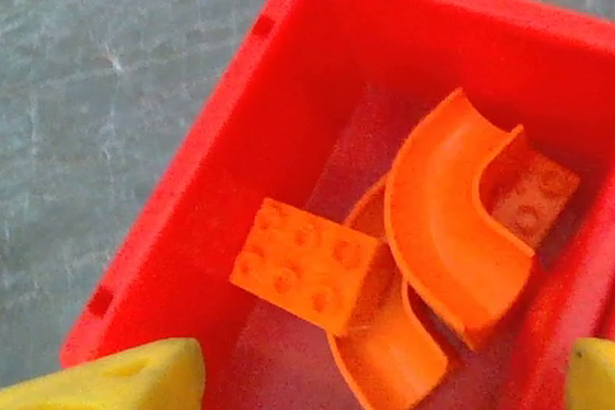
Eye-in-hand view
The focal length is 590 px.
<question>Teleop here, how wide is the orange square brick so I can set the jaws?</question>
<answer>3.1 cm</answer>
